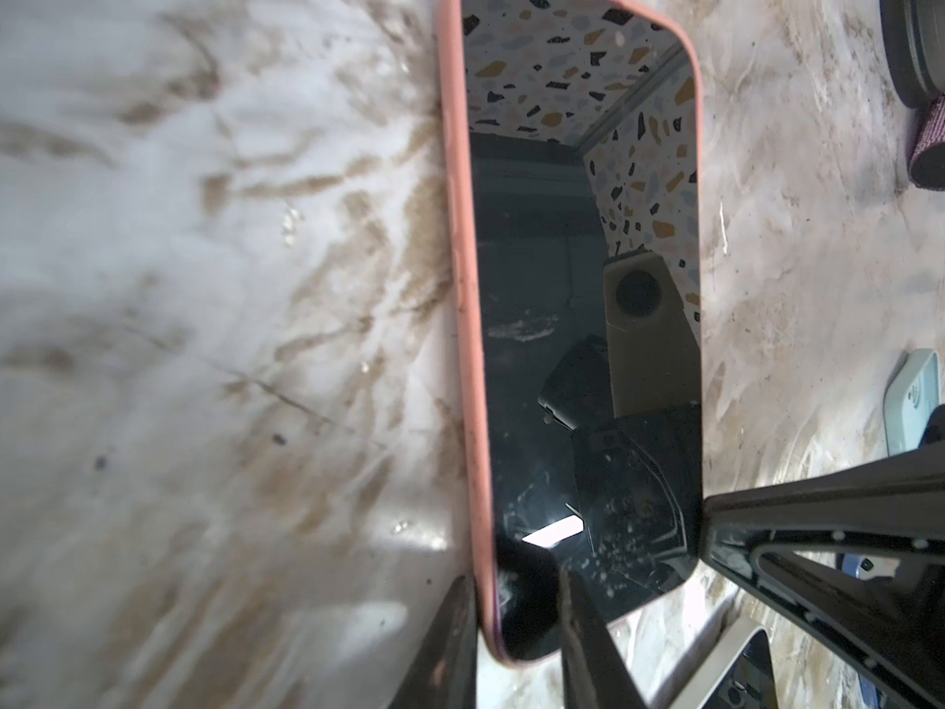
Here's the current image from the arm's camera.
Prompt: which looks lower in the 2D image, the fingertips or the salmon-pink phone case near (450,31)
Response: the fingertips

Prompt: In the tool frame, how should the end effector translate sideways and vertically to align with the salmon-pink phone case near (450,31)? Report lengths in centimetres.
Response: 1.3 cm left, 11.0 cm up

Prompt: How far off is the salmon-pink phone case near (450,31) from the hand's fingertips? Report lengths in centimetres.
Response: 11.9 cm

